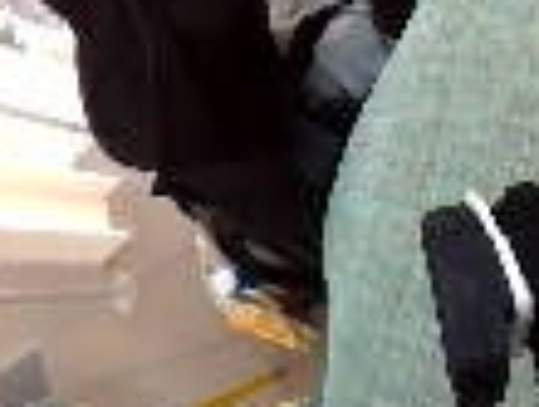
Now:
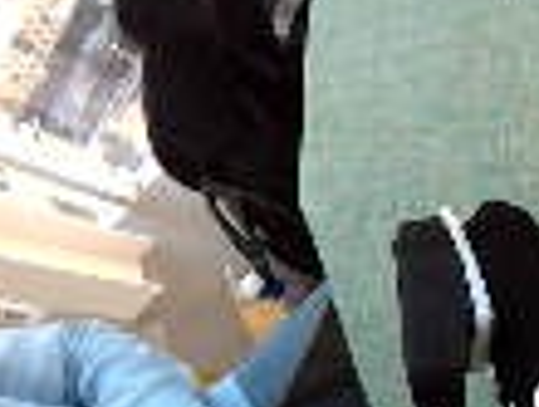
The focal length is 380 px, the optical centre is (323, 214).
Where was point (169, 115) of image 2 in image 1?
[112, 115]
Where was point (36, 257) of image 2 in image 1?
out of view
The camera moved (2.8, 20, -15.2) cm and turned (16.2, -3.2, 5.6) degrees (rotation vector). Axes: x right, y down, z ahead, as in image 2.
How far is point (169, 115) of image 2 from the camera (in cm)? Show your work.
Match in image 1: (112, 115)
Lens distortion: too large to triangulate
Estimated depth ≈ 58.5 cm
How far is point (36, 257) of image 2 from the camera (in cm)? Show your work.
Match in image 1: out of view, so can't triangulate
Estimated depth ≈ 101.4 cm
